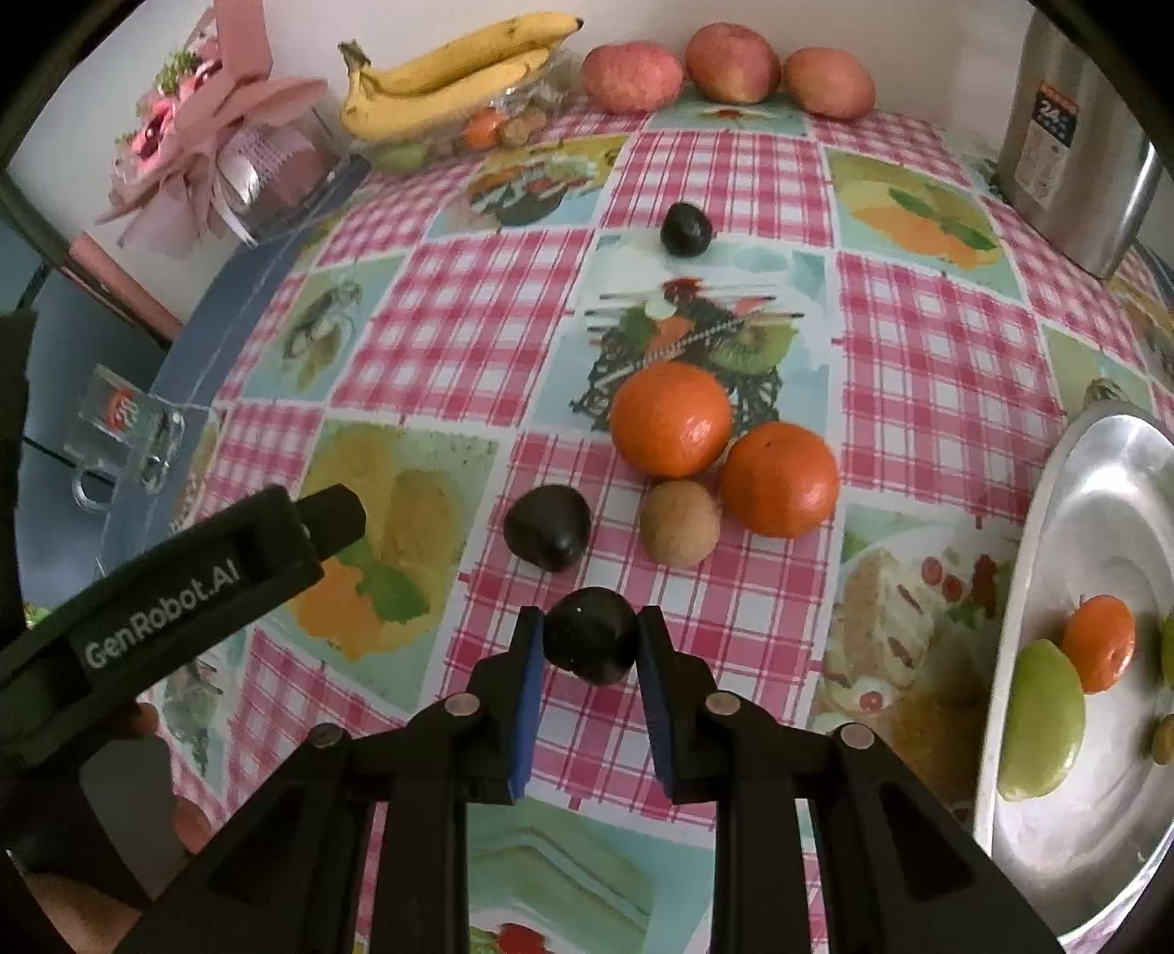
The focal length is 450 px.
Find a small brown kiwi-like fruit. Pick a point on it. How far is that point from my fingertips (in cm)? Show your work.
Where the fingertips would meet: pixel (589, 628), depth: about 12.9 cm
Small brown kiwi-like fruit: pixel (679, 514), depth: about 12.9 cm
Forward = object depth - fingertip depth = 12.9 - 12.9 = 0.0 cm
Right of the fingertips: about 2.6 cm
Down from the fingertips: about -3.4 cm
Straight-line distance = sqrt(forward^2 + right^2 + down^2) = sqrt(0.0^2 + 2.6^2 + (-3.4)^2) = 4.3 cm
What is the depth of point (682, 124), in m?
0.232
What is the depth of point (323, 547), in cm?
11.1
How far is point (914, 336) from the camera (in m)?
0.145
